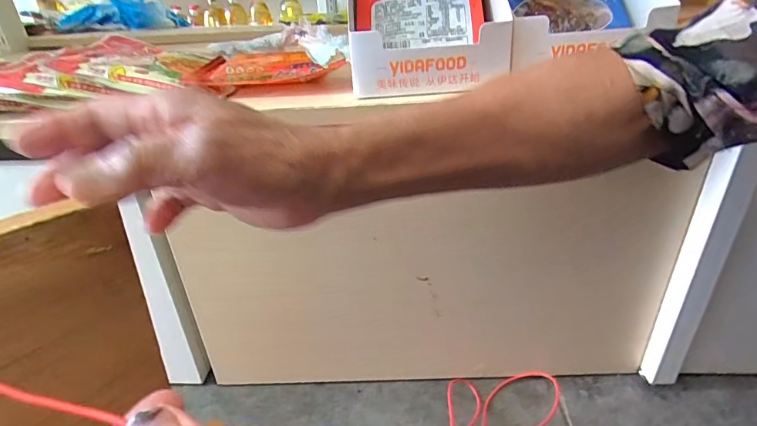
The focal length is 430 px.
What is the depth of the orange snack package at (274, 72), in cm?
39.0
